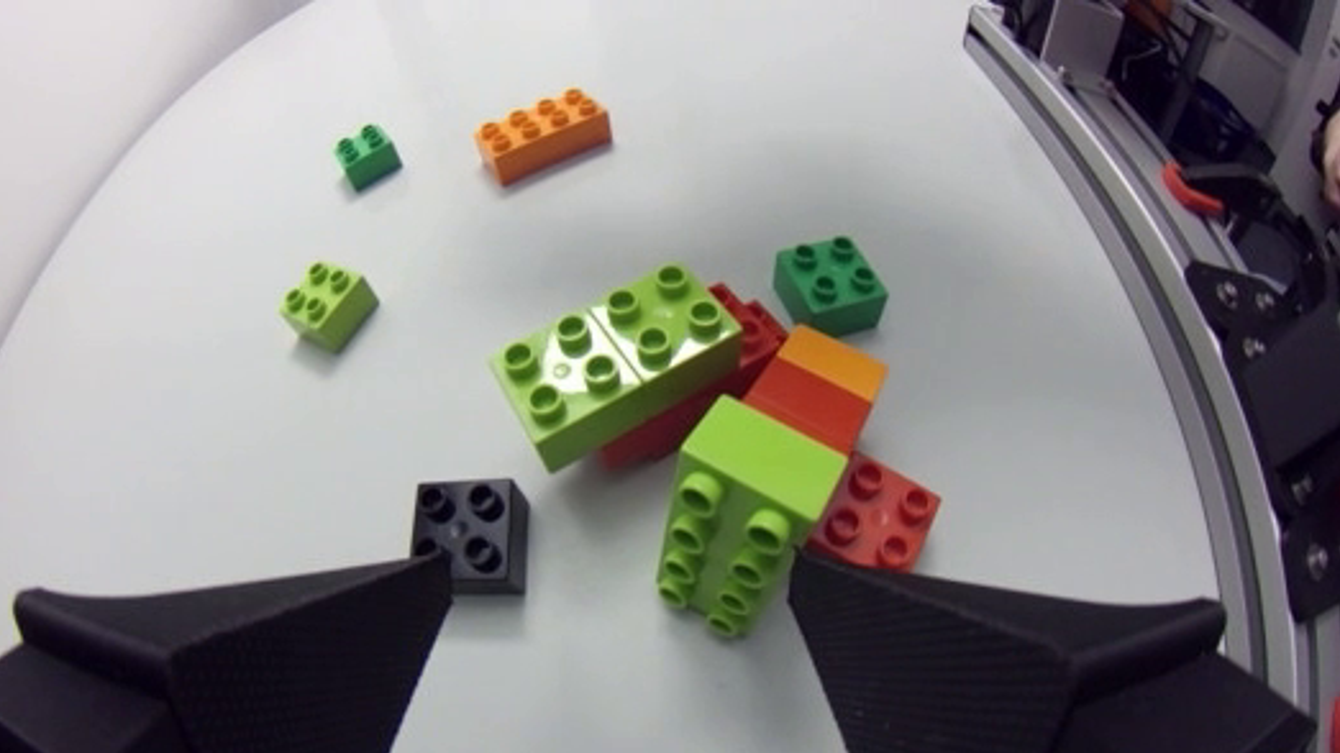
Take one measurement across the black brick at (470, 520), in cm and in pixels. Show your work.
Real size ≈ 3.3 cm
Opposite edges: (467, 593), (472, 480)
Size in the image = √((472 − 467)² + (593 − 480)²) = 113 px
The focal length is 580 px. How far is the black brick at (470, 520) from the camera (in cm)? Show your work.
Distance from the camera = focal length × real size ÷ size in the image = 580 × 3.3 ÷ 113 = 16.9 cm
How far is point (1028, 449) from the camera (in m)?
0.170
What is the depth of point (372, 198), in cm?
28.4
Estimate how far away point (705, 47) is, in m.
0.327
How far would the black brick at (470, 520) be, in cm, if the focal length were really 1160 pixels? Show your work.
Distance from the camera = focal length × real size ÷ size in the image = 1160 × 3.3 ÷ 113 = 33.9 cm
